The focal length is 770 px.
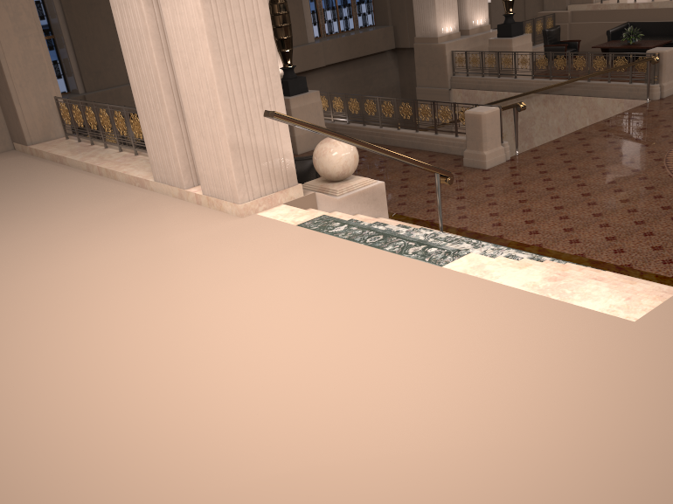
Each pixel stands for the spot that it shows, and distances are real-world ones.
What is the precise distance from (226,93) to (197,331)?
273 centimetres

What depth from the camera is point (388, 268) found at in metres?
5.77

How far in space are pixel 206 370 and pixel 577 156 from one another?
821cm

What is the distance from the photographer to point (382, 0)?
995 inches

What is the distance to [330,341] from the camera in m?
4.78

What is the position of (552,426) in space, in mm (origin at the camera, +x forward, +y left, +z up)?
(3625, -1045, -842)

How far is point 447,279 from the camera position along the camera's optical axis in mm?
5440

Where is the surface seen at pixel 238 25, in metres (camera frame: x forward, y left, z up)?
(7.06, 0.86, 1.98)

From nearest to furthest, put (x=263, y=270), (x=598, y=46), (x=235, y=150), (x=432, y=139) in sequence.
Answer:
(x=263, y=270)
(x=235, y=150)
(x=432, y=139)
(x=598, y=46)

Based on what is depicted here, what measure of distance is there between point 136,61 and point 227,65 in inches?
57.7

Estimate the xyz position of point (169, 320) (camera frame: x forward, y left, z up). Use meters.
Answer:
(5.43, 1.17, -0.48)

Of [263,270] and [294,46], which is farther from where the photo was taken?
[294,46]

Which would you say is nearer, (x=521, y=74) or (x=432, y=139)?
(x=432, y=139)

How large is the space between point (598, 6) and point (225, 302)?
55.4ft

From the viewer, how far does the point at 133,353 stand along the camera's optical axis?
5017 mm

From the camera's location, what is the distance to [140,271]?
645cm

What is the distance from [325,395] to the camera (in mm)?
4192

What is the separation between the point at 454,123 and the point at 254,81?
234 inches

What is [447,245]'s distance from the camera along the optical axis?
645 centimetres

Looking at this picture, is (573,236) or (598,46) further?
(598,46)

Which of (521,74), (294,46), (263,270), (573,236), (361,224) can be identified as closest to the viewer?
(263,270)

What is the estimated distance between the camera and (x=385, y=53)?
2594cm

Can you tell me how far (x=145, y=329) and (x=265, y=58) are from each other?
3097 millimetres
